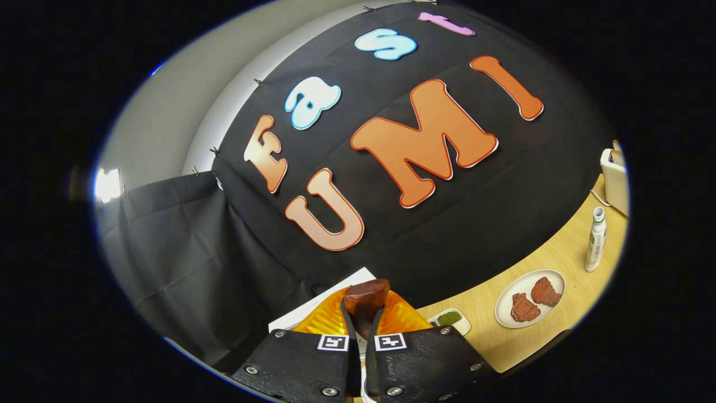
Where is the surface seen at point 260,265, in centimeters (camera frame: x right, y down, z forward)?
(-48.3, 32.9, 72.2)

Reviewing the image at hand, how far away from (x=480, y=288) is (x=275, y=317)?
0.818 meters

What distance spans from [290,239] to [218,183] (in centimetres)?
64.0

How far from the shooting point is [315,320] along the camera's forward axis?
8.0 centimetres

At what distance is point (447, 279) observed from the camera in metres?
0.565

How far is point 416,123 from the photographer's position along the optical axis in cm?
44.6

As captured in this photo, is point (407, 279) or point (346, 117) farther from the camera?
point (407, 279)

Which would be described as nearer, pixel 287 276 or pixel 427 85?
pixel 427 85

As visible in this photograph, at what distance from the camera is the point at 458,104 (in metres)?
0.382

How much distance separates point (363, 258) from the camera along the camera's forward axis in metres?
0.656

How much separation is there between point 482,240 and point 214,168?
4.677ft

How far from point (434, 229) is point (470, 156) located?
27.7 cm

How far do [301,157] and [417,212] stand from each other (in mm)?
457

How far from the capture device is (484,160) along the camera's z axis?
410 millimetres

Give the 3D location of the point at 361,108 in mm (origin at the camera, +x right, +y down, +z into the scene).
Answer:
(2, -342, 486)

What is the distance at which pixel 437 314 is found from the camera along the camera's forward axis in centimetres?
45.0

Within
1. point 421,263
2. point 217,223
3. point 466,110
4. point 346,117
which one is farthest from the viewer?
point 217,223

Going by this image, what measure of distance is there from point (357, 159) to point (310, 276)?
2.130 feet

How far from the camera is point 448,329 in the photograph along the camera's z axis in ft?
0.195

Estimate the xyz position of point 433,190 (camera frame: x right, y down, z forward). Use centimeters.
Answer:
(21.1, -4.7, 48.9)

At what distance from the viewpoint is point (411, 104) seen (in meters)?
0.431

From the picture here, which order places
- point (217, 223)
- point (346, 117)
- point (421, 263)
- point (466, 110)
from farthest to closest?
point (217, 223) → point (421, 263) → point (346, 117) → point (466, 110)

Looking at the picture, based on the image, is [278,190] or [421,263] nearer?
[421,263]
